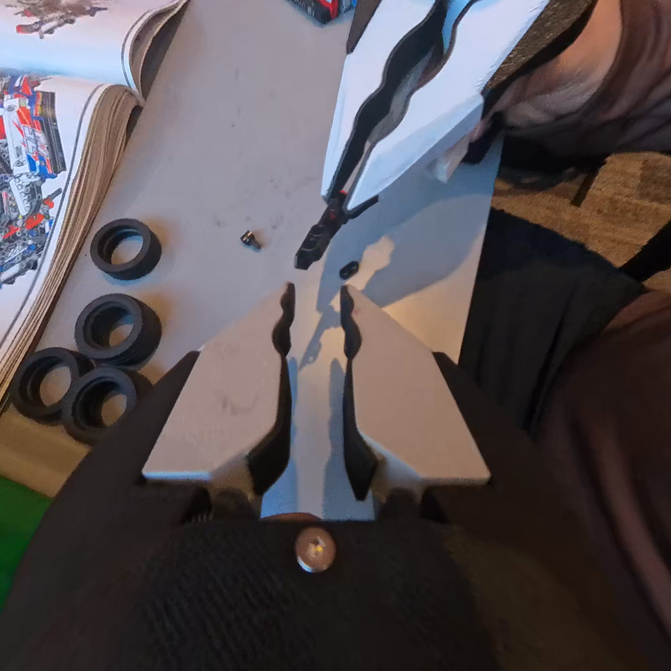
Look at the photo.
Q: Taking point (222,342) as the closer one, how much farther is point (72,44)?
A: Roughly 140 mm
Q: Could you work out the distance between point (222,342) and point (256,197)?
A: Roughly 182 mm
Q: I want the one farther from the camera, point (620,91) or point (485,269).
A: Point (485,269)
